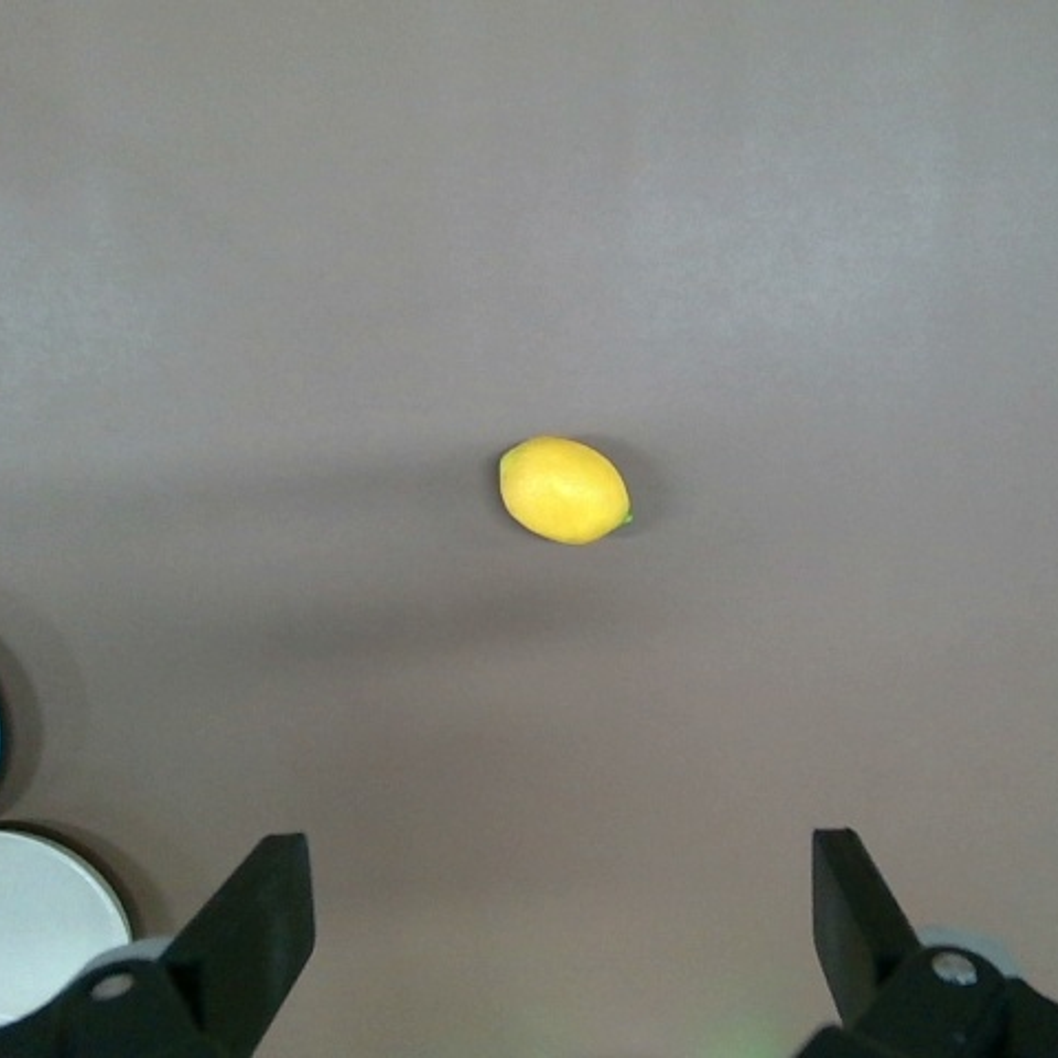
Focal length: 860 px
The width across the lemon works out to eight centimetres.
